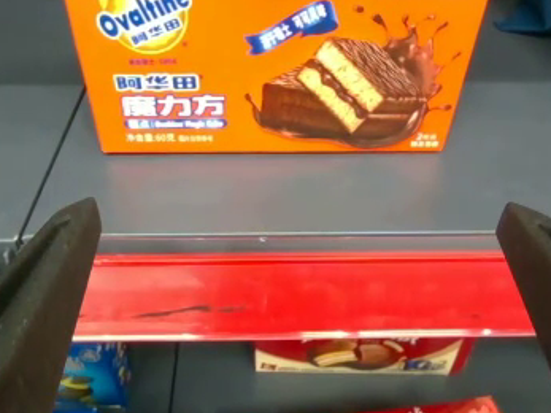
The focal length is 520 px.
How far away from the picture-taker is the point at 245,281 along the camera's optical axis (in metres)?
0.258

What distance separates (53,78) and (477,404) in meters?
0.521

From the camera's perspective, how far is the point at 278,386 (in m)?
0.680

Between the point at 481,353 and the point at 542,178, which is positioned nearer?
the point at 542,178

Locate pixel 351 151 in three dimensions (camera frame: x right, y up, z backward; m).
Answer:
(0.046, 0.033, -0.319)

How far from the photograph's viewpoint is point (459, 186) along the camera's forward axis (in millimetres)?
293

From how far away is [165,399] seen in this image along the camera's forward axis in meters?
0.665

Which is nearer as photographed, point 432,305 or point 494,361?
point 432,305

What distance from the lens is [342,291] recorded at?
262mm

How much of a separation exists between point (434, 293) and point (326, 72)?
0.131 meters

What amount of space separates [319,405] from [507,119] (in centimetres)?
45.9

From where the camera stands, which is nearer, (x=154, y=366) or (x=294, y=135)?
(x=294, y=135)

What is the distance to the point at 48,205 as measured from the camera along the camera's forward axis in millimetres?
271

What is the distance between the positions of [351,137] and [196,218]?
10.8 centimetres

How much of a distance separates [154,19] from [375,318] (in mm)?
191

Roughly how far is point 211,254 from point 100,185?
0.079 meters

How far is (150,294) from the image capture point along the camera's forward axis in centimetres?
26.1

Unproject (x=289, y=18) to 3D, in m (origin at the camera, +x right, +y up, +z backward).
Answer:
(0.007, 0.096, -0.270)

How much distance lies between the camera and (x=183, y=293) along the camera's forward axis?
0.260m

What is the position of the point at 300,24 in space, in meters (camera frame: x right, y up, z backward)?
(0.013, 0.094, -0.272)

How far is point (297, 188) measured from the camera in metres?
0.290
